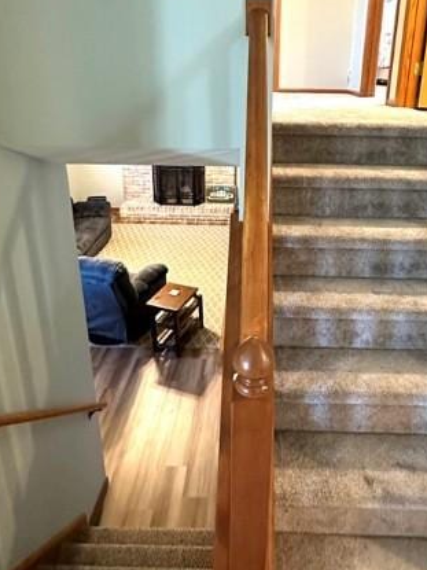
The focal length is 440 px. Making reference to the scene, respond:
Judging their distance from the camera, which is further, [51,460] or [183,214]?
[183,214]

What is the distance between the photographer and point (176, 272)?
5791 mm

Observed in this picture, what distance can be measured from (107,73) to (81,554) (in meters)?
2.24

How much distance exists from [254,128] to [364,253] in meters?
1.04

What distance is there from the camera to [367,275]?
1845 mm

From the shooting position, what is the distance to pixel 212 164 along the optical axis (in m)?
1.97

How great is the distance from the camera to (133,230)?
6.95m

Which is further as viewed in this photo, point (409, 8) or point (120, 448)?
point (120, 448)

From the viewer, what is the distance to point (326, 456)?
1.57 m

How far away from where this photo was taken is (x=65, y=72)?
1.56 metres

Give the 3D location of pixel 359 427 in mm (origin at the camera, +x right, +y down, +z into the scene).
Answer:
(521, 481, 1624)

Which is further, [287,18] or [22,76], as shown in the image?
[287,18]

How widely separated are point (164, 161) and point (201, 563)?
75.2 inches

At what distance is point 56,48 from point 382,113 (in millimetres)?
1791

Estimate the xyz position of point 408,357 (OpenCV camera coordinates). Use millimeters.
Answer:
(744, 258, 1682)

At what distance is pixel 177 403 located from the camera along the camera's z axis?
3.92m

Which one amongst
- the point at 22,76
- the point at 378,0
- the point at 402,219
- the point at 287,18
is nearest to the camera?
the point at 22,76

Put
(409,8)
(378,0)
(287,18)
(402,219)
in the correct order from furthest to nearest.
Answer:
(287,18) → (378,0) → (409,8) → (402,219)

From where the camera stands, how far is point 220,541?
1.19m

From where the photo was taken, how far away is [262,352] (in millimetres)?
699

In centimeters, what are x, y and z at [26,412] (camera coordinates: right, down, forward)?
(-76, 49, 200)

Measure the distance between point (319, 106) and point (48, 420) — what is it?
247cm

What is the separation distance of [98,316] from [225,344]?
3084mm
